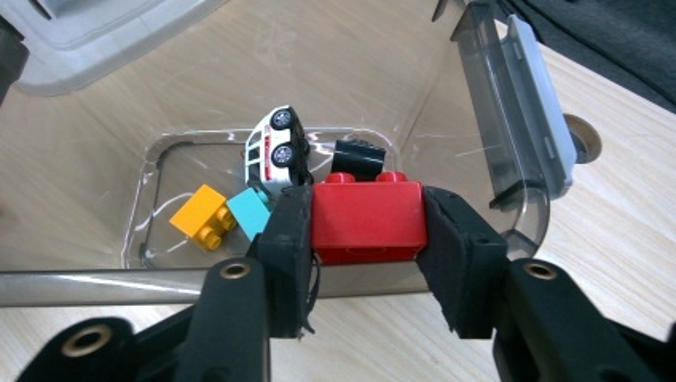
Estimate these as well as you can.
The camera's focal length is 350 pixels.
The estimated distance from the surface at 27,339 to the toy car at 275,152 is 19.1 centimetres.
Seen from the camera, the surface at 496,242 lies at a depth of 7.0 centimetres.
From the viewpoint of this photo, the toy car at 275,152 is 21.9 centimetres away.
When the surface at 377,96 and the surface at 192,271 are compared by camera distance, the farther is the surface at 377,96.
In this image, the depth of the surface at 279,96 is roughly 29.0 centimetres.
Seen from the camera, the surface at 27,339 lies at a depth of 21.3 centimetres.
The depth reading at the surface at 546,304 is 5.8 centimetres.
